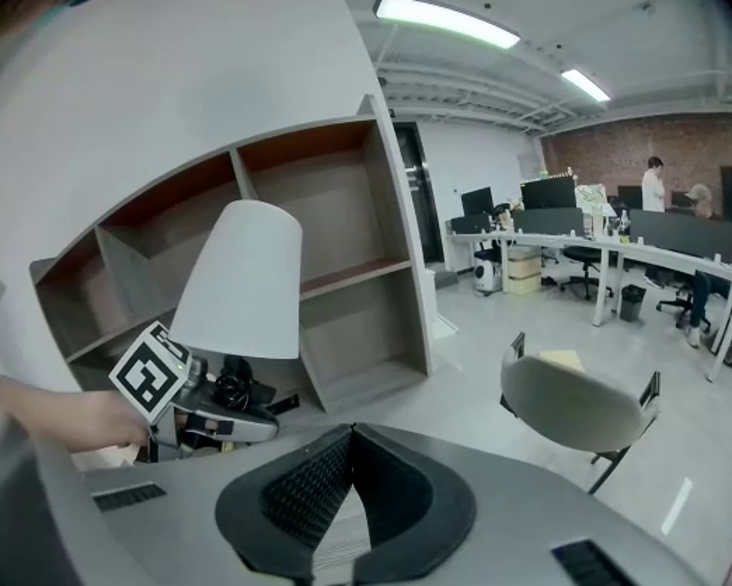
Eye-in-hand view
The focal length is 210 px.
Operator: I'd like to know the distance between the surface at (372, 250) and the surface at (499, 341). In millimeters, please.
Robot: About 1726 mm.
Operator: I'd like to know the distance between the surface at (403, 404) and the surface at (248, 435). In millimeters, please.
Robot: About 325 mm.
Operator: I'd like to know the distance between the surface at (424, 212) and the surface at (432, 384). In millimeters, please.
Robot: About 3597 mm.
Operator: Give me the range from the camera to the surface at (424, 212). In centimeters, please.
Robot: About 355.4 cm.
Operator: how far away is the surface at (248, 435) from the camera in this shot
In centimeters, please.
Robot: About 18.3 cm.
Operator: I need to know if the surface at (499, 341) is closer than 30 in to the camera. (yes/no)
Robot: No.
